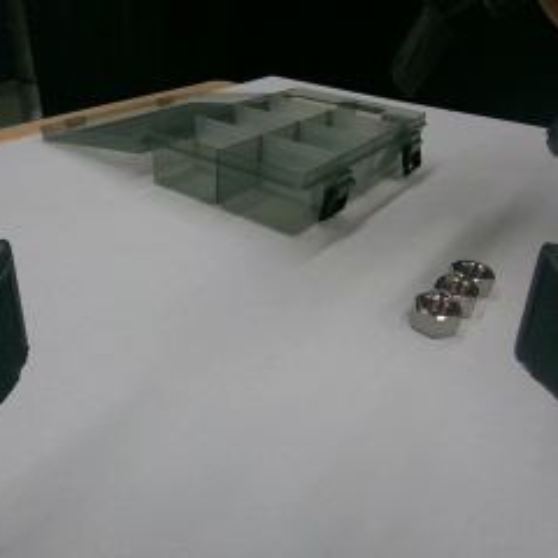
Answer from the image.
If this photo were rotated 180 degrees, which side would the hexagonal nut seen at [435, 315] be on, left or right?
left
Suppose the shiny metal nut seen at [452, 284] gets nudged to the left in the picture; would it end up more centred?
yes
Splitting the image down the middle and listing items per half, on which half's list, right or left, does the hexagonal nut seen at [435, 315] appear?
right
